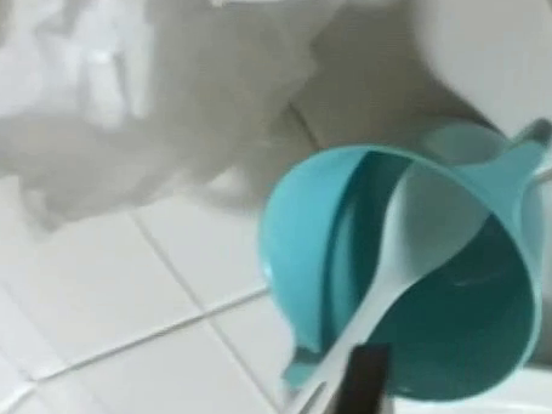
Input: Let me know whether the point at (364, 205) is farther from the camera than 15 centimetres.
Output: yes
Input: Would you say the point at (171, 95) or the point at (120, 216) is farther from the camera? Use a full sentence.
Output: Measured from the camera, the farther of the point at (171, 95) and the point at (120, 216) is the point at (120, 216).
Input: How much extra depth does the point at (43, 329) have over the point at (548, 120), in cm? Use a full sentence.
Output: The camera's distance to the point at (43, 329) is greater than its distance to the point at (548, 120) by 20.3 centimetres.
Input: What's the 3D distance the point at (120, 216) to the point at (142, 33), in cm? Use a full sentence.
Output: The point at (120, 216) and the point at (142, 33) sit about 11.4 centimetres from each other.
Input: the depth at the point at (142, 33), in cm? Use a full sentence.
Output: In camera coordinates, the point at (142, 33) has a depth of 34.0 centimetres.
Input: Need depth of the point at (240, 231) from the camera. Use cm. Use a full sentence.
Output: The estimated depth of the point at (240, 231) from the camera is 39.8 centimetres.
